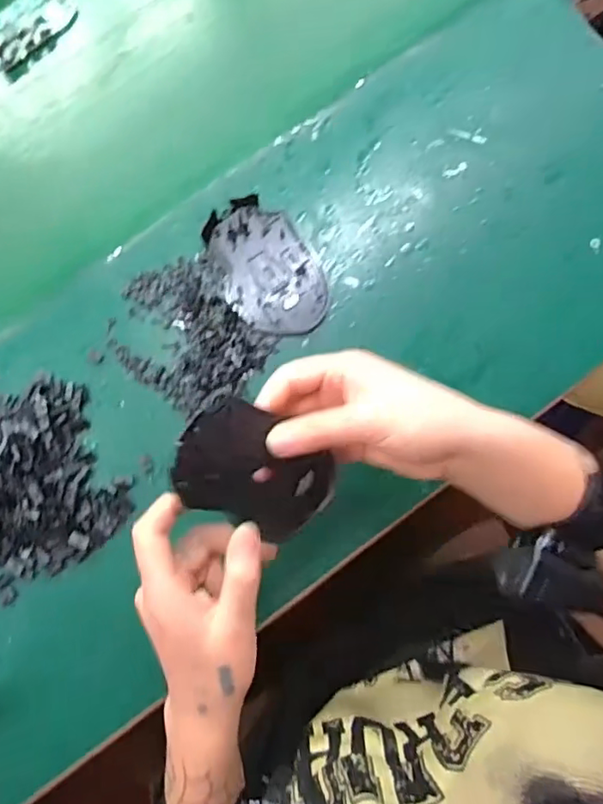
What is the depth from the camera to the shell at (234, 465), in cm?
33.0
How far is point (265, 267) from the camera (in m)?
0.43
